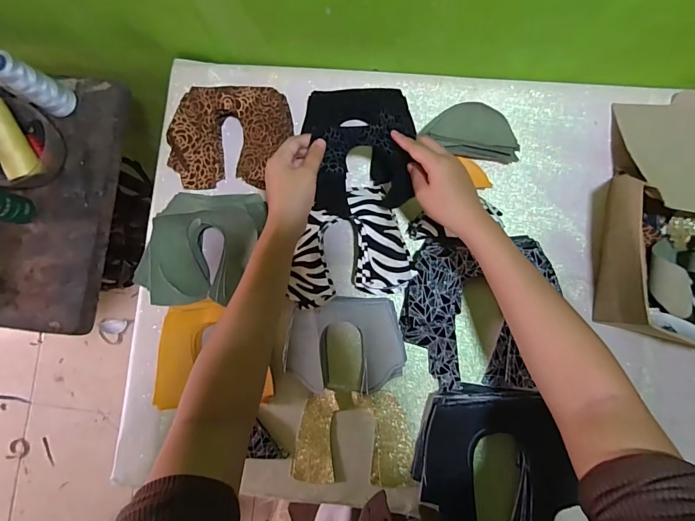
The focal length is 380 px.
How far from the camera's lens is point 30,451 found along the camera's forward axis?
125.1 centimetres

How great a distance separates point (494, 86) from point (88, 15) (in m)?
0.554

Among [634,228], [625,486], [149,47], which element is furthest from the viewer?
[149,47]

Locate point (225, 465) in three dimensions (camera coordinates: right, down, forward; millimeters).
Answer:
(-98, 164, 309)

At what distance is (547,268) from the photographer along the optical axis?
0.489m

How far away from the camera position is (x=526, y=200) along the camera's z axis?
52.9cm

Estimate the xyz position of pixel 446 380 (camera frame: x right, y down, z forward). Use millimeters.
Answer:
(129, 156, 498)

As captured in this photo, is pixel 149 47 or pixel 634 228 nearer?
pixel 634 228

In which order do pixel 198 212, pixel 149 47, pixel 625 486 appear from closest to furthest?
pixel 625 486
pixel 198 212
pixel 149 47

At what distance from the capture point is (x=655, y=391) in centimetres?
49.0

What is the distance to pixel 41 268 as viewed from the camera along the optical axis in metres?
0.573

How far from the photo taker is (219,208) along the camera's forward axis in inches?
19.40

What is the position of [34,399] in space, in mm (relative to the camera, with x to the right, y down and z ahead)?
(-1033, 459, 1269)

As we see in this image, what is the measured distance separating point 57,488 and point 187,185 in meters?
1.293

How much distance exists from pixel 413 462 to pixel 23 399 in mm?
1405

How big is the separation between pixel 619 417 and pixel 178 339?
0.504 metres

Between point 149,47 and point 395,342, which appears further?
point 149,47

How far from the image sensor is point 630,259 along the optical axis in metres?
0.422

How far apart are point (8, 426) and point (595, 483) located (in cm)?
166.3

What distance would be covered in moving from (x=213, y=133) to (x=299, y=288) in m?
0.255

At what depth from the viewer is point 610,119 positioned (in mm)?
520

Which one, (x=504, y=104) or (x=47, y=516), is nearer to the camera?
(x=504, y=104)

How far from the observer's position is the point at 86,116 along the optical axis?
57.7cm
